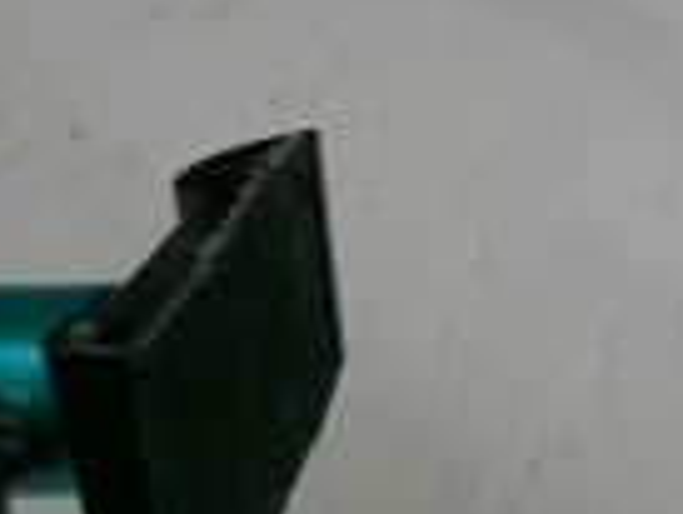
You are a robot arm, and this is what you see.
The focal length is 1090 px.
I'm wondering how far the surface at <157, 32> is from the surface at <162, 261>.
1. 73 millimetres
2. 109 millimetres
3. 163 millimetres
4. 49 millimetres
-> 3.
From where this photo was taken, how far away is the surface at <37, 431>?
1. 142 millimetres
2. 86 millimetres
-> 2.
Of the surface at <162, 261> and the surface at <615, 321>, which one is farther from the camera?
1. the surface at <162, 261>
2. the surface at <615, 321>
-> 2.
Estimate the depth separation of the surface at <157, 32> relative to the surface at <206, 222>.
1. 62 millimetres
2. 96 millimetres
3. 149 millimetres
-> 3.
What is the Euclidean distance between the surface at <615, 321> and the surface at <37, 431>?
1. 204 millimetres
2. 126 millimetres
-> 2.
